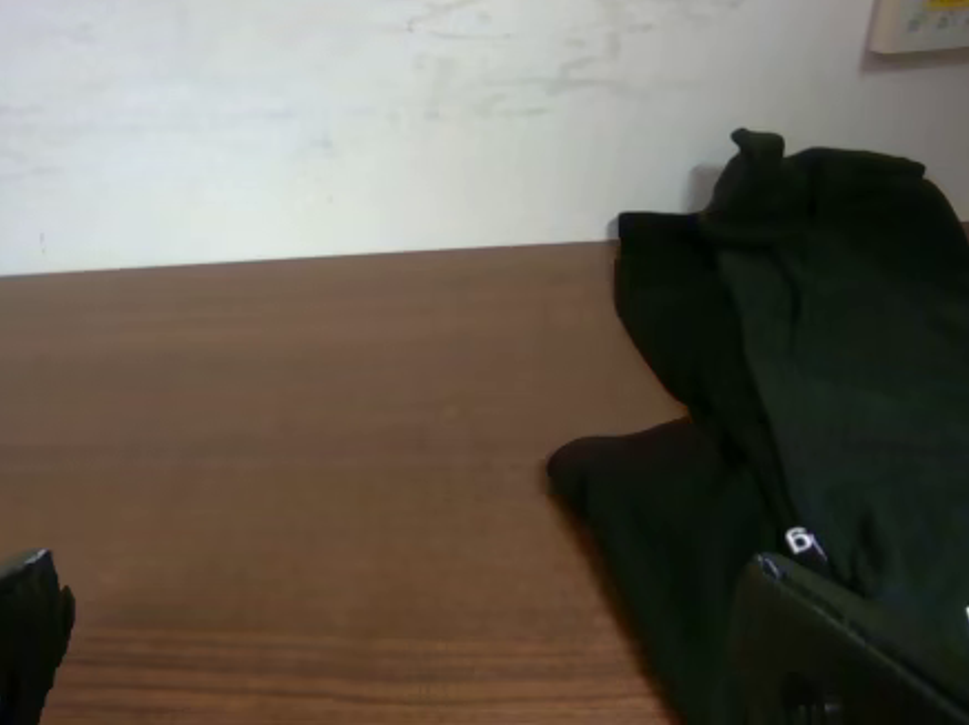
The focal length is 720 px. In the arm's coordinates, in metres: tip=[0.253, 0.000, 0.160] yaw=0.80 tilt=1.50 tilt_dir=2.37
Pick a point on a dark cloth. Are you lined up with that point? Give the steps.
Dark cloth: at (879, 366)
Where the gripper would land, going straight down: below the picture
Offset right in the picture ≈ 0.246 m
Offset up in the picture ≈ 0.261 m
Picture right, in the arm's axes = (cos(yaw), sin(yaw)) = (cos(0.80), sin(0.80)) = (0.697, 0.717)
Picture up, in the arm's axes = (-sin(yaw), cos(yaw)) = (-0.717, 0.697)
Move = offset right × picture right + offset up × picture up = 0.246 × (0.697, 0.717) + 0.261 × (-0.717, 0.697) = (-0.016, 0.358) m
New position = tip + move = (0.253, 0.000) + (-0.016, 0.358) = (0.237, 0.358) m
Length of the move = √((-0.016)² + 0.358²) = 0.358 m
Lined up (within 0.02 m)? 0.358 ≥ 0.02, so no
